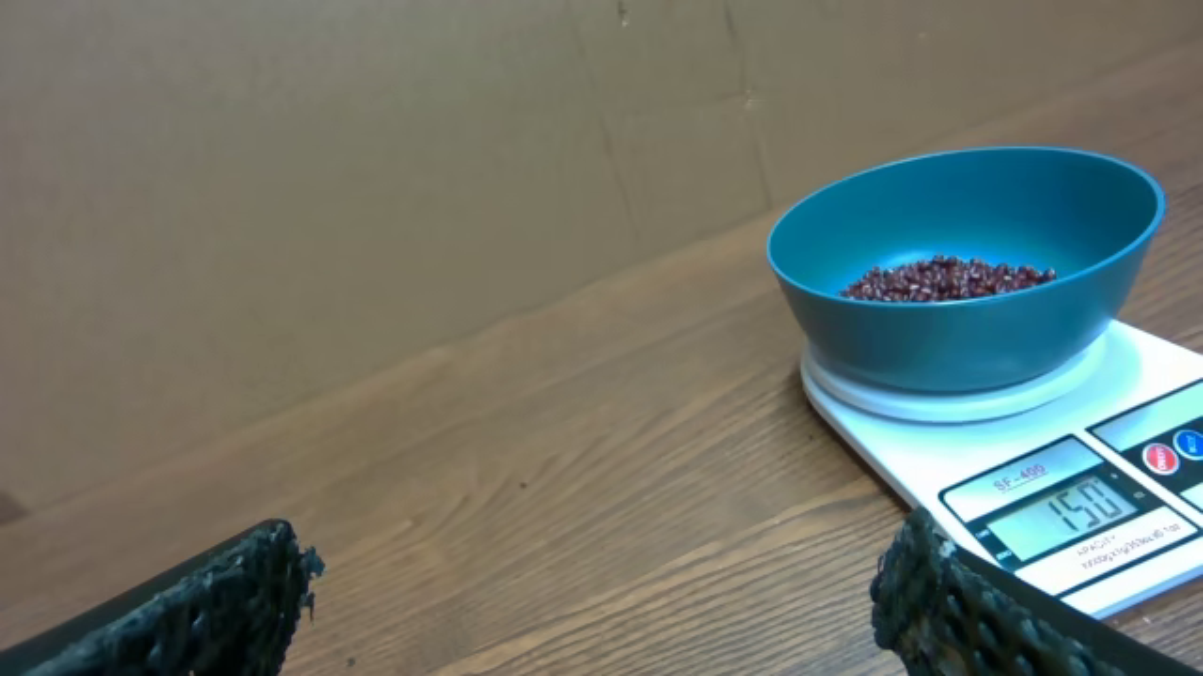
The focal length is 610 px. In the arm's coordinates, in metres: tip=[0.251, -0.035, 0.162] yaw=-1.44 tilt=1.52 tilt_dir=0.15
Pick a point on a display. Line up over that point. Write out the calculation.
Display: at (1079, 507)
Where the gripper would land: below the picture
Gap right in the picture: about 0.151 m
Gap up in the picture: about 0.111 m
Picture right, in the arm's axes = (cos(yaw), sin(yaw)) = (cos(-1.44), sin(-1.44)) = (0.130, -0.991)
Picture up, in the arm's axes = (-sin(yaw), cos(yaw)) = (0.991, 0.130)
Move = gap right * picture right + gap up * picture up = 0.151 * (0.130, -0.991) + 0.111 * (0.991, 0.130) = (0.130, -0.135) m
Goal = tip + move = (0.251, -0.035) + (0.130, -0.135) = (0.381, -0.170) m
Length of the move = sqrt(0.130^2 + (-0.135)^2) = 0.187 m
Lined up before moving (within 0.02 m)? 0.187 >= 0.02, so no
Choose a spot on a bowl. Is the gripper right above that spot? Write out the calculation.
Bowl: at (1046, 207)
Where the gripper would land: below the picture
Gap right in the picture: about 0.218 m
Gap up in the picture: about 0.250 m
Picture right, in the arm's axes = (cos(yaw), sin(yaw)) = (cos(-1.44), sin(-1.44)) = (0.130, -0.991)
Picture up, in the arm's axes = (-sin(yaw), cos(yaw)) = (0.991, 0.130)
Move = gap right * picture right + gap up * picture up = 0.218 * (0.130, -0.991) + 0.250 * (0.991, 0.130) = (0.276, -0.184) m
Goal = tip + move = (0.251, -0.035) + (0.276, -0.184) = (0.527, -0.219) m
Length of the move = sqrt(0.276^2 + (-0.184)^2) = 0.332 m
Lined up (within 0.02 m)? 0.332 >= 0.02, so no
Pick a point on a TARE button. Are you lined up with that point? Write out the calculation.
TARE button: at (1158, 457)
Where the gripper would land: below the picture
Gap right in the picture: about 0.190 m
Gap up in the picture: about 0.126 m
Picture right, in the arm's axes = (cos(yaw), sin(yaw)) = (cos(-1.44), sin(-1.44)) = (0.130, -0.991)
Picture up, in the arm's axes = (-sin(yaw), cos(yaw)) = (0.991, 0.130)
Move = gap right * picture right + gap up * picture up = 0.190 * (0.130, -0.991) + 0.126 * (0.991, 0.130) = (0.150, -0.172) m
Goal = tip + move = (0.251, -0.035) + (0.150, -0.172) = (0.401, -0.207) m
Length of the move = sqrt(0.150^2 + (-0.172)^2) = 0.228 m
Lined up (within 0.02 m)? 0.228 >= 0.02, so no
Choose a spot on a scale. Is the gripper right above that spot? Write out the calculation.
Scale: at (1049, 462)
Where the gripper would land: below the picture
Gap right in the picture: about 0.152 m
Gap up in the picture: about 0.133 m
Picture right, in the arm's axes = (cos(yaw), sin(yaw)) = (cos(-1.44), sin(-1.44)) = (0.130, -0.991)
Picture up, in the arm's axes = (-sin(yaw), cos(yaw)) = (0.991, 0.130)
Move = gap right * picture right + gap up * picture up = 0.152 * (0.130, -0.991) + 0.133 * (0.991, 0.130) = (0.152, -0.133) m
Goal = tip + move = (0.251, -0.035) + (0.152, -0.133) = (0.403, -0.168) m
Length of the move = sqrt(0.152^2 + (-0.133)^2) = 0.202 m
Lined up (within 0.02 m)? 0.202 >= 0.02, so no
